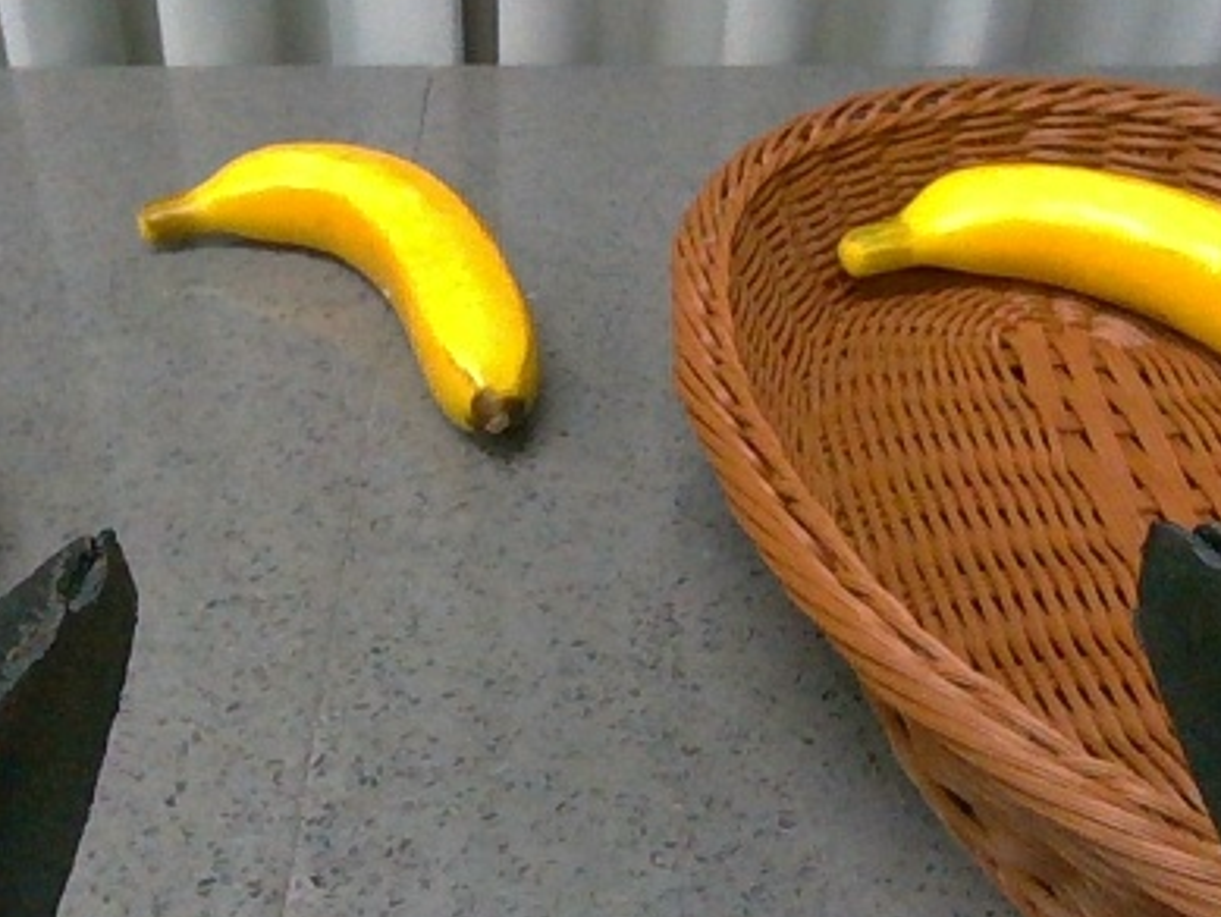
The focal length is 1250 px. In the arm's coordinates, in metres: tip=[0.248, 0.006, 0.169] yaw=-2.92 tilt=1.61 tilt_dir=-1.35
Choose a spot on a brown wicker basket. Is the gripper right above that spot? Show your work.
Brown wicker basket: pixel (946, 453)
Spot straight below the gripper: below the image
Gap right in the image ≈ 0.109 m
Gap up in the image ≈ 0.202 m
Image right, in the arm's axes = (cos(yaw), sin(yaw)) = (cos(-2.92), sin(-2.92)) = (-0.976, -0.220)
Image up, in the arm's axes = (-sin(yaw), cos(yaw)) = (0.220, -0.976)
Move = gap right × image right + gap up × image up = 0.109 × (-0.976, -0.220) + 0.202 × (0.220, -0.976) = (-0.062, -0.221) m
Target = tip + move = (0.248, 0.006) + (-0.062, -0.221) = (0.186, -0.215) m
Length of the move = √((-0.062)² + (-0.221)²) = 0.230 m
Lined up (within 0.02 m)? 0.230 ≥ 0.02, so no
